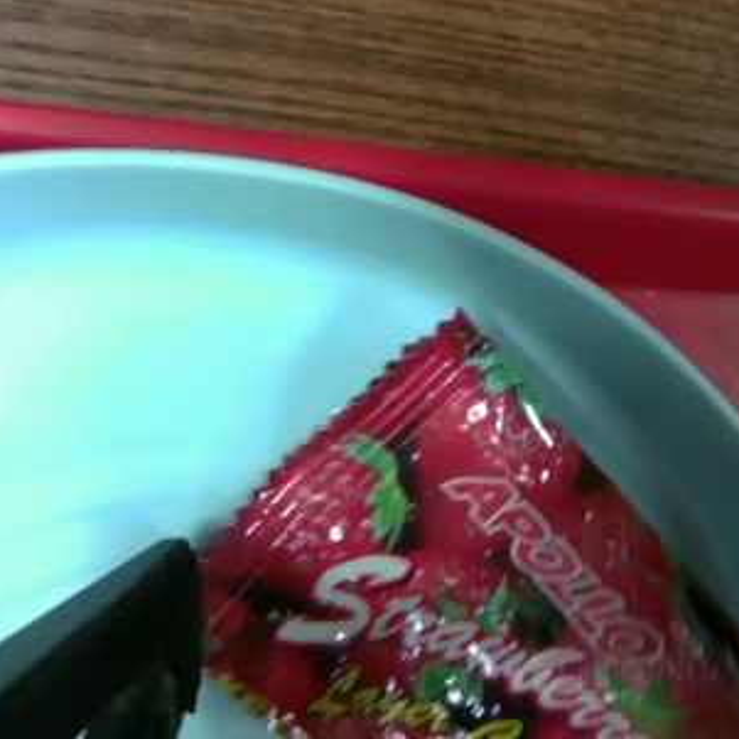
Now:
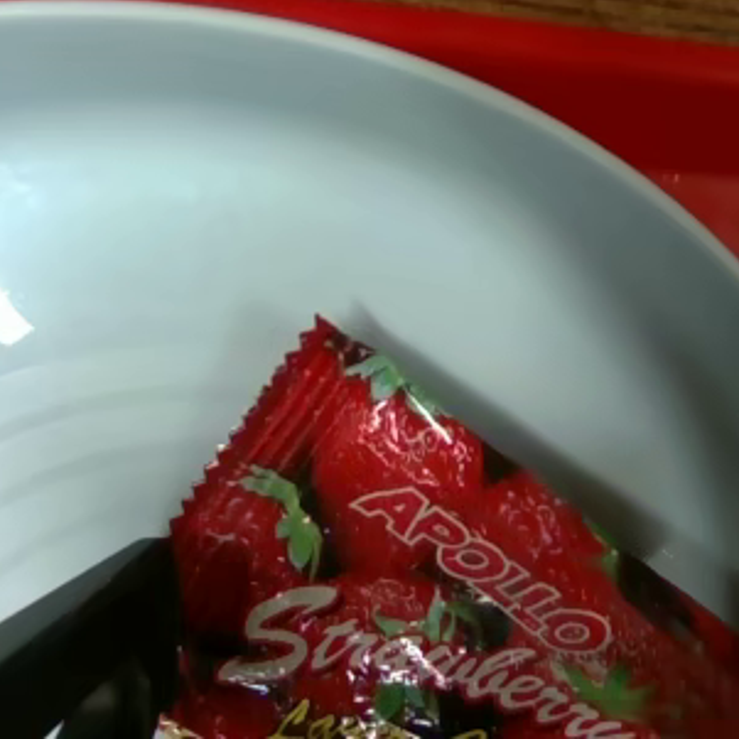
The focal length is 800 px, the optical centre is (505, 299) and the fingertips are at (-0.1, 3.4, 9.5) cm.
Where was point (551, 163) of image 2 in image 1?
[538, 287]
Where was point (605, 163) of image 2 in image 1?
[579, 286]
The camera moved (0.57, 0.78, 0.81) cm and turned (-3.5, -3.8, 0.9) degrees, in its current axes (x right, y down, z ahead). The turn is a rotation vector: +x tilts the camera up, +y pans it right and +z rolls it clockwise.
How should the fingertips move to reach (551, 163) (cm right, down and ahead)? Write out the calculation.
In image 1: (538, 287)
Lens distortion: small
Without the rotation = (538, 287) rotated by (3.5, 3.8, -0.9) degrees = (591, 237)
Parallax in y = 237 - 163 = 74 px
Pixels from centre = 237 - 299 = -62 px
Depth = (focal length * move down - pixels from centre * move ahead) / parallax = (800 * 0.78 - (-62) * 0.81) / 74 = (624 - (-50.22)) / 74 = 674.22 / 74 = 9.1 cm
Right of the camera = (x - centre x) * depth / focal length = (551 - 505) * 9.1 / 800 = 0.5 cm
Down from the camera = (y - centre y) * depth / focal length = (163 - 299) * 9.1 / 800 = -1.5 cm
From the fingertips = (right, down, depth) - fingertips = (0.5, -1.5, 9.1) - (-0.1, 3.4, 9.5) = (0.6, -4.9, -0.4) cm
Is that point where the fingertips would close? no
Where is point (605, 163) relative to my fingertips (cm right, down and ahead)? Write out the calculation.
In image 1: (579, 286)
Lens distortion: small
Without the rotation = (579, 286) rotated by (3.5, 3.8, -0.9) degrees = (633, 235)
Parallax in y = 235 - 163 = 72 px
Pixels from centre = 235 - 299 = -64 px
Depth = (focal length * move down - pixels from centre * move ahead) / parallax = (800 * 0.78 - (-64) * 0.81) / 72 = (624 - (-51.84)) / 72 = 675.84 / 72 = 9.4 cm
Right of the camera = (x - centre x) * depth / focal length = (605 - 505) * 9.4 / 800 = 1.2 cm
Down from the camera = (y - centre y) * depth / focal length = (163 - 299) * 9.4 / 800 = -1.6 cm
From the fingertips = (right, down, depth) - fingertips = (1.2, -1.6, 9.4) - (-0.1, 3.4, 9.5) = (1.3, -5.0, -0.1) cm
Is that point where the fingertips would close? no
